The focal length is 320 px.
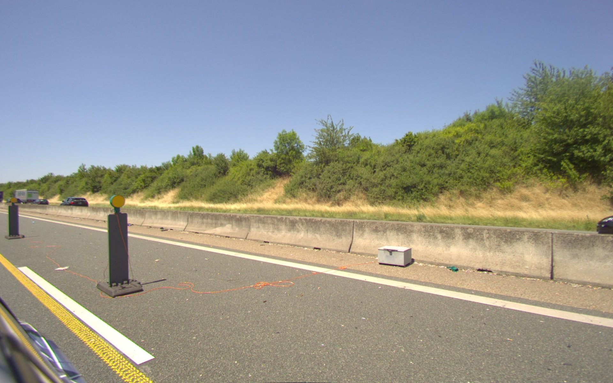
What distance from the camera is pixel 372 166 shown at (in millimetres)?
33402

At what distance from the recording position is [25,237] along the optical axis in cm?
1203

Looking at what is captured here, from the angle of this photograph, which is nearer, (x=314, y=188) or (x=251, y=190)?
(x=314, y=188)

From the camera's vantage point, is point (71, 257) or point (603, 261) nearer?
point (603, 261)

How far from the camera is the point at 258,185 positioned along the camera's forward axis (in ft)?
149

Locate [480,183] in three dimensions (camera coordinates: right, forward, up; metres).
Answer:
(14.68, 26.10, 0.51)

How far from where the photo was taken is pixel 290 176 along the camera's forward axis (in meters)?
46.0

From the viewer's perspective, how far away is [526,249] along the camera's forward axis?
5685 mm

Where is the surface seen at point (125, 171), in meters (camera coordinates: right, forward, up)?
(-43.07, 78.01, 4.45)

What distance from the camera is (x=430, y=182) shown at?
27879 millimetres

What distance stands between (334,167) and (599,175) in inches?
891

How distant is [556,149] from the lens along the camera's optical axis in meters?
23.3

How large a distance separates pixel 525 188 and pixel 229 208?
30840 mm

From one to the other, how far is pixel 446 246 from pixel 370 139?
38.2 m

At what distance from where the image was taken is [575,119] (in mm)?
22774

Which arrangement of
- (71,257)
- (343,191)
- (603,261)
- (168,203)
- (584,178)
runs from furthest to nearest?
(168,203) → (343,191) → (584,178) → (71,257) → (603,261)

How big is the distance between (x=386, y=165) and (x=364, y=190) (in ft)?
10.7

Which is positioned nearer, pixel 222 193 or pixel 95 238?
pixel 95 238

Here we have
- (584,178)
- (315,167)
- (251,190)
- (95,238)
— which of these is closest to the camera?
(95,238)

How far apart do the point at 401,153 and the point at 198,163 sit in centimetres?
5386

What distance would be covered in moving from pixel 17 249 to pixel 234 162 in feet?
178

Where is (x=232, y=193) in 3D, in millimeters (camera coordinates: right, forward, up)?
(-9728, 44666, -427)

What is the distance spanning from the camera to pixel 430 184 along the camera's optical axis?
27839 millimetres
